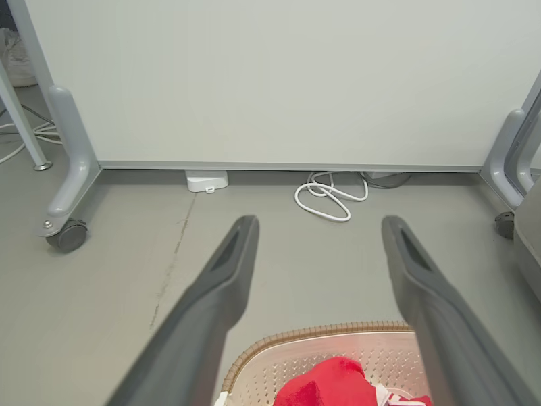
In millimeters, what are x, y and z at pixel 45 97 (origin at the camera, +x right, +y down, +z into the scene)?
(-413, -196, 681)

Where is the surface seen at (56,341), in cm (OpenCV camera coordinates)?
(-32.0, 21.0, 55.3)

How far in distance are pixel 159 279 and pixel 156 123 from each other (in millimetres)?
308

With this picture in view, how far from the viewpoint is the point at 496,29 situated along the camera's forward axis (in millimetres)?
550

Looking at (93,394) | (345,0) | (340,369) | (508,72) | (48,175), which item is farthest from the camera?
(48,175)

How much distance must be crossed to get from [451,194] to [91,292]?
0.814 meters

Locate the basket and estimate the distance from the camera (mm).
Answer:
(305, 359), 400 mm

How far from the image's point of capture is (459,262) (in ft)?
2.085

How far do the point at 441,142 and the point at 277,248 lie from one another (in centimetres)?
45.2

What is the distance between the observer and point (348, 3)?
1.784ft

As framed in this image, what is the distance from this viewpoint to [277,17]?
568 millimetres

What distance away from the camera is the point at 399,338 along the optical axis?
38.7 cm

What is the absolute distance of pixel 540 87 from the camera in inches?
24.36

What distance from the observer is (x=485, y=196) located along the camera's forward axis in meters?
0.794

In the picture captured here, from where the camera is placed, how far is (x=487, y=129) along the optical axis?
693 mm

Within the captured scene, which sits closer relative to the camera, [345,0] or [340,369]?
[340,369]

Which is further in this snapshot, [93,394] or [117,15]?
[117,15]

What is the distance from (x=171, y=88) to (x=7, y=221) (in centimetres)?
43.9
